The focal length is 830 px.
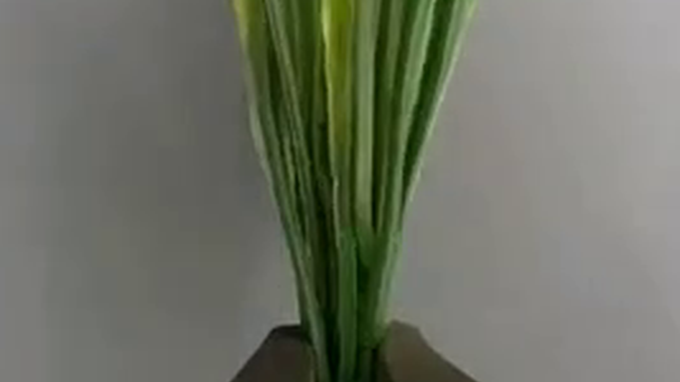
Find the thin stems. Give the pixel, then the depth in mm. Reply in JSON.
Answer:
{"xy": [345, 82], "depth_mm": 101}

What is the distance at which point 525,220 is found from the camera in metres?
0.138

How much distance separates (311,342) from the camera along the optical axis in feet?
0.330

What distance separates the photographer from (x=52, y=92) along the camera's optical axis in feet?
0.422

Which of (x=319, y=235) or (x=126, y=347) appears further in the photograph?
(x=126, y=347)

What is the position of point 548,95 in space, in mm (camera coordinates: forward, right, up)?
(139, 34, 15)

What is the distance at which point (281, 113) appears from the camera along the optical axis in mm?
103

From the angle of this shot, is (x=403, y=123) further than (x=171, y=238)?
No

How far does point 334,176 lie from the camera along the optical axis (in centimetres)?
10.0

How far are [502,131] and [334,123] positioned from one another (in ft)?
0.151

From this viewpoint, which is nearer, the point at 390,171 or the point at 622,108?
the point at 390,171

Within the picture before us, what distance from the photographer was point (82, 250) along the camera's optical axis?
0.421 feet

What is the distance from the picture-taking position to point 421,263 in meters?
0.135

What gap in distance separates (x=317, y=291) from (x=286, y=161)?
16 millimetres

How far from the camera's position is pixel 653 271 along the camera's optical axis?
0.140 m

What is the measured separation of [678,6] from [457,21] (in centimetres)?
5.5

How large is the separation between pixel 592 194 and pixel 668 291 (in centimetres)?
2.1

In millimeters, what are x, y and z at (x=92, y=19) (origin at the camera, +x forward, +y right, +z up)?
(130, -39, 27)
